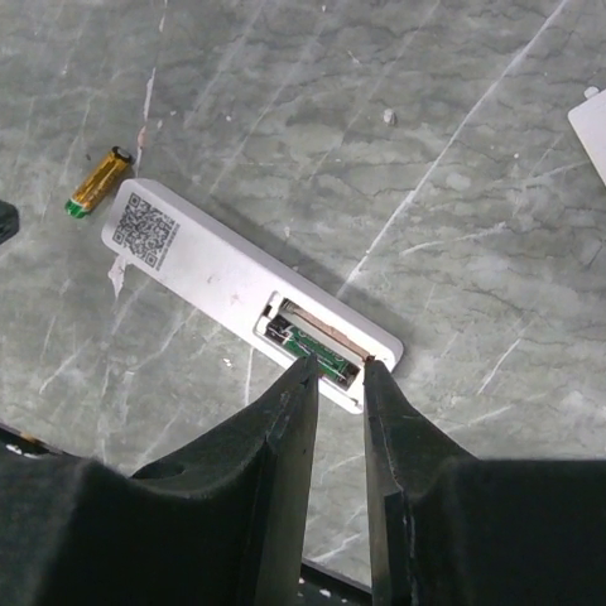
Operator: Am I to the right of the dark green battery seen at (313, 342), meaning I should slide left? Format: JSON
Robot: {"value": true}
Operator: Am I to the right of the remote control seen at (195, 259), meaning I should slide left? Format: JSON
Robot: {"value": true}
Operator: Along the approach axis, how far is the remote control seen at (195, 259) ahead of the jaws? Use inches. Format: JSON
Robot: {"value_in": 3.6}
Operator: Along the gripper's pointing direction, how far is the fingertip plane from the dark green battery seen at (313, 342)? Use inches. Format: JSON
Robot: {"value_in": 2.3}
